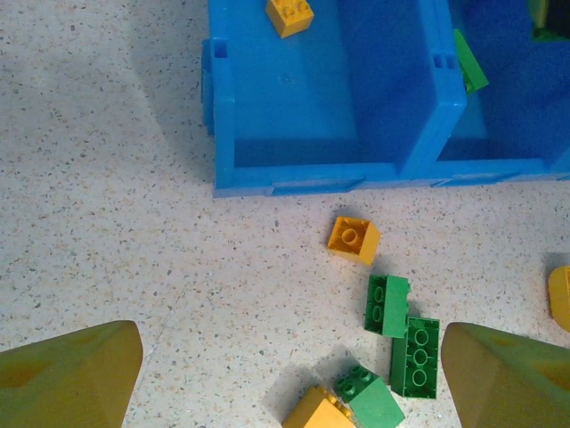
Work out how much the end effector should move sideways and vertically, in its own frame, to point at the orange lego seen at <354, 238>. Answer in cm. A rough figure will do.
Right by 6 centimeters / down by 8 centimeters.

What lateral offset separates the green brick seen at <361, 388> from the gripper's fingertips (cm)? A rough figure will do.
Right by 5 centimeters.

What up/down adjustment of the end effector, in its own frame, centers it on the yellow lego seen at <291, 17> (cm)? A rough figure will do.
Up by 9 centimeters.

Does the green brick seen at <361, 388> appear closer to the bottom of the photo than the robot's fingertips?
Yes.

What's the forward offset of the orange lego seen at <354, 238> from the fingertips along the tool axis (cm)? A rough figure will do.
19 centimeters.

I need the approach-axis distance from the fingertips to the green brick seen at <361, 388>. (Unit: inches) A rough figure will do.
4 inches.

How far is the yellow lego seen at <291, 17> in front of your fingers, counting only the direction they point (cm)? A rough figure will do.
29 centimeters.

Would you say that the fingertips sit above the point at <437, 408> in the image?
Yes.

